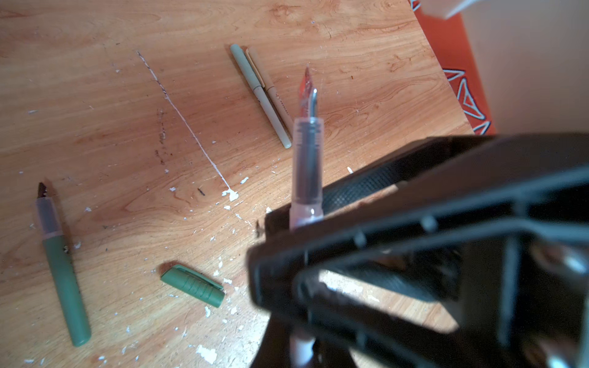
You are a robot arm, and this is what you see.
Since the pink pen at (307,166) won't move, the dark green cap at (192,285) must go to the right in the image to meet it.
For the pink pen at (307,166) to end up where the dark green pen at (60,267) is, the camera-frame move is 7.4in to the left, 2.7in down and 3.4in forward.
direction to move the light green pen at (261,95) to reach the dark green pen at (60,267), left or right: left
